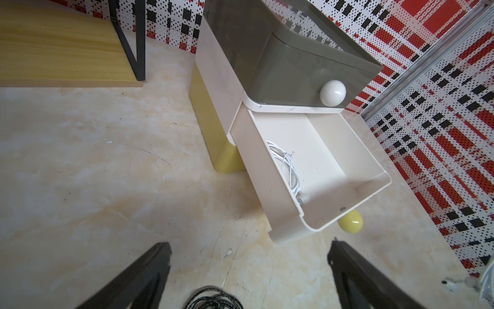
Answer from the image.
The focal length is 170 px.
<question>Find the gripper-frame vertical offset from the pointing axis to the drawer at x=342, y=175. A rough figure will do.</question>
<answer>Down 3 in</answer>
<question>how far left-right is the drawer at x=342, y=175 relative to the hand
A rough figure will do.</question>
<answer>Right 6 in</answer>
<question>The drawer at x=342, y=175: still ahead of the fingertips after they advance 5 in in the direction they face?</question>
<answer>Yes</answer>
